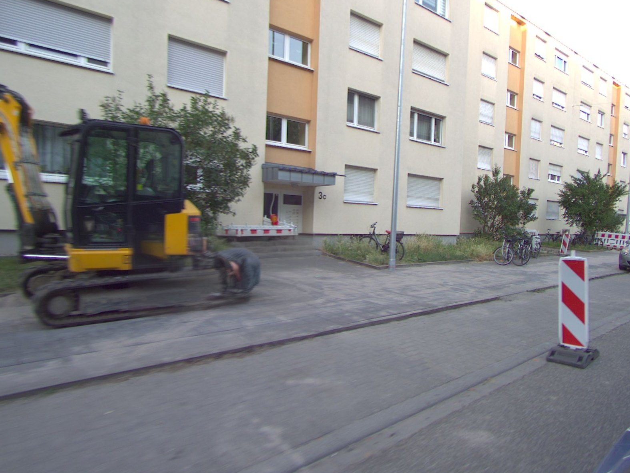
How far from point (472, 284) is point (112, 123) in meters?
8.10

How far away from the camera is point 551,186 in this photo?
29.7 metres

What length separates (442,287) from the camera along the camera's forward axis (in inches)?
347

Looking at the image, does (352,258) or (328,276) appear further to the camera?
(352,258)

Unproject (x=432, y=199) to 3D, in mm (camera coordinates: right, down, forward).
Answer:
(5381, -1642, 18042)

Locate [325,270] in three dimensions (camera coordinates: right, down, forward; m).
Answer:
(0.29, 0.88, 10.72)

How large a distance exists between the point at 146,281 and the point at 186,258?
34.3 inches

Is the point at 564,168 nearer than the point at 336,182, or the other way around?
the point at 336,182

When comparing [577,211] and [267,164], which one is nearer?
[267,164]

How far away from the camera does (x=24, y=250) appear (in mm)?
5470

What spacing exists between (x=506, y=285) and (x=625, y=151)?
133 ft

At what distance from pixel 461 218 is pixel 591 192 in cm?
1012

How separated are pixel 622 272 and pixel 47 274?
17.0 meters

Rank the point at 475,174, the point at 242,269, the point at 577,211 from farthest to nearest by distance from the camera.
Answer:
the point at 577,211, the point at 475,174, the point at 242,269

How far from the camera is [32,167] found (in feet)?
18.9

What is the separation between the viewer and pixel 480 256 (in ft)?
50.2

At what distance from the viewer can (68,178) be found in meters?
5.00

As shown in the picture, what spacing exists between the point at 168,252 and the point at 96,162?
4.73ft

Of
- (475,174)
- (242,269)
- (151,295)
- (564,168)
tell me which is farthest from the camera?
(564,168)

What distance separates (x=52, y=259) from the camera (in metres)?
5.58

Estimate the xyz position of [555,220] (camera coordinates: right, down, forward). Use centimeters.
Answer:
(1861, -121, 3037)

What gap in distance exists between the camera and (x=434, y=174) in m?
17.8

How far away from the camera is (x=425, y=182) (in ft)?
58.0
